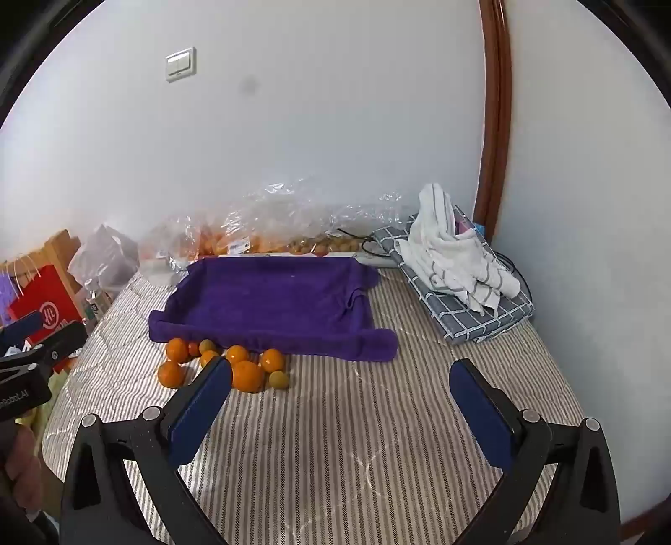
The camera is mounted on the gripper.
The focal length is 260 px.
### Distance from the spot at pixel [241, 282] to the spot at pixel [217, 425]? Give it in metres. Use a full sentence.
A straight line from the spot at pixel [217, 425] to the spot at pixel [241, 282] would be 0.291 m long.

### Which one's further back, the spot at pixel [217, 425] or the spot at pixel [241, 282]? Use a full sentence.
Of the pair the spot at pixel [217, 425] and the spot at pixel [241, 282], the one farther out is the spot at pixel [241, 282].

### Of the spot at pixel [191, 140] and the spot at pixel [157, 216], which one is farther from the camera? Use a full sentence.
Looking at the spot at pixel [157, 216] and the spot at pixel [191, 140], the one further back is the spot at pixel [157, 216].

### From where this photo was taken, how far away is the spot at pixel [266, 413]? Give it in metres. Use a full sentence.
The estimated depth of the spot at pixel [266, 413] from the camera is 0.278 m.

